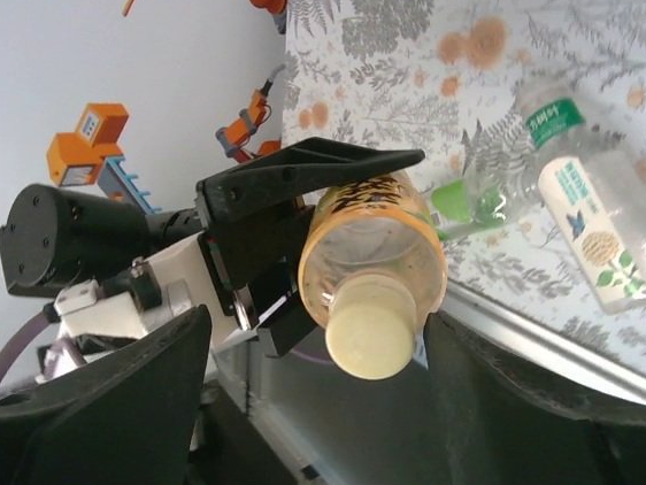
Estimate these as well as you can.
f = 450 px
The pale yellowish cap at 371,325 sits 146 mm from the camera.
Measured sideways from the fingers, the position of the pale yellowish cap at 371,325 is 18 mm right.
